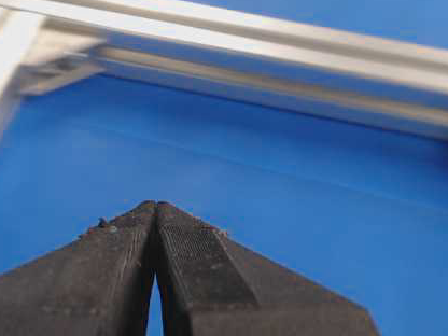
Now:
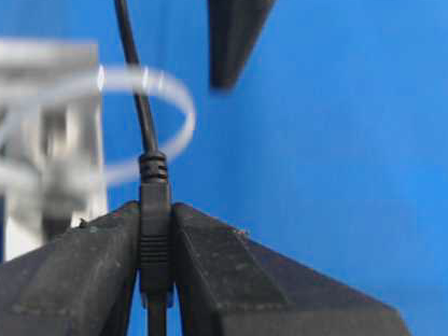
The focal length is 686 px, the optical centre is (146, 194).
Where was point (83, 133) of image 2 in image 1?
out of view
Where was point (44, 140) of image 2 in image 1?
out of view
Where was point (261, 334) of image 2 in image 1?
on the gripper
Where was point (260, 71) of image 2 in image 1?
out of view
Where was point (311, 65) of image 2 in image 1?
out of view
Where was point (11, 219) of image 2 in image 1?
out of view
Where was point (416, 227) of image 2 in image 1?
out of view
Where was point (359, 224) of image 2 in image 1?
out of view
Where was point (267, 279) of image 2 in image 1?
on the gripper
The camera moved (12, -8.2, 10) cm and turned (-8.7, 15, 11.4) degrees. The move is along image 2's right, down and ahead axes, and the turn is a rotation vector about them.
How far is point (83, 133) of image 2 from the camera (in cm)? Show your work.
Same point in image 1: out of view, so can't triangulate
Estimated depth ≈ 21.0 cm
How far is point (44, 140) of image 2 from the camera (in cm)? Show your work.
Same point in image 1: out of view, so can't triangulate
Estimated depth ≈ 20.5 cm
